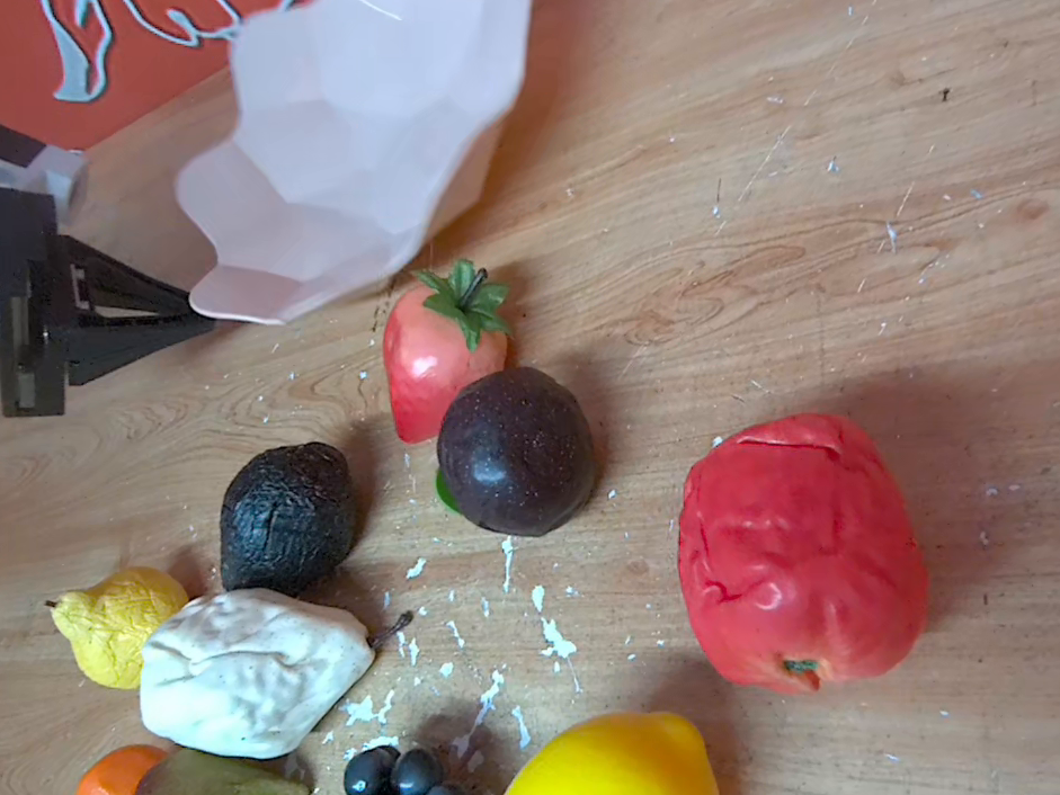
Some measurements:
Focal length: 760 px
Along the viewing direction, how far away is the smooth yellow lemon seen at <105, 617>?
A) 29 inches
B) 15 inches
B)
